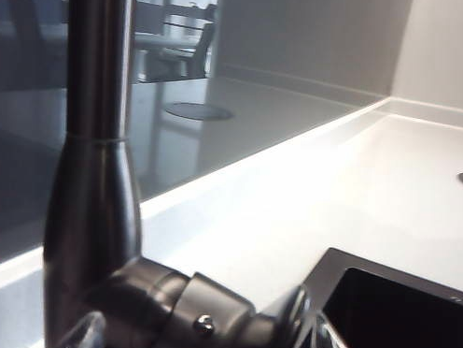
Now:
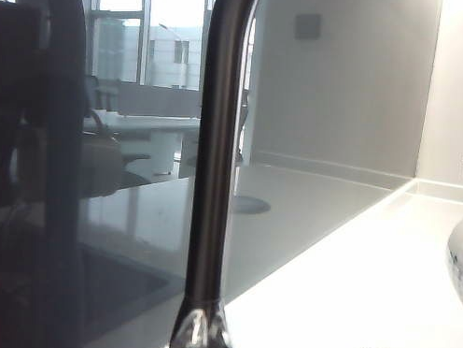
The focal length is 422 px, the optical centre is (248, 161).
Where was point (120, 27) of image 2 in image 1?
out of view
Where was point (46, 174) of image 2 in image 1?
out of view
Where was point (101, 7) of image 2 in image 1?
out of view
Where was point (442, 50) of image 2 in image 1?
out of view
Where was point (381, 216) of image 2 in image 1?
[352, 130]
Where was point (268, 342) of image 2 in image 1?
[218, 241]
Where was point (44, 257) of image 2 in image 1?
out of view
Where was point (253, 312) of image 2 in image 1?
[201, 207]
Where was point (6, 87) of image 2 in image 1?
out of view
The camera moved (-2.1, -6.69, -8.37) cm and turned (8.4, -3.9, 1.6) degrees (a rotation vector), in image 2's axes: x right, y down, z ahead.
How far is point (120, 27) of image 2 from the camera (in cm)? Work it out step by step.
In image 1: out of view, so can't triangulate
Estimated depth ≈ 27.8 cm
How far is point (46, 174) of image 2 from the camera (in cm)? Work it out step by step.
In image 1: out of view, so can't triangulate
Estimated depth ≈ 25.0 cm
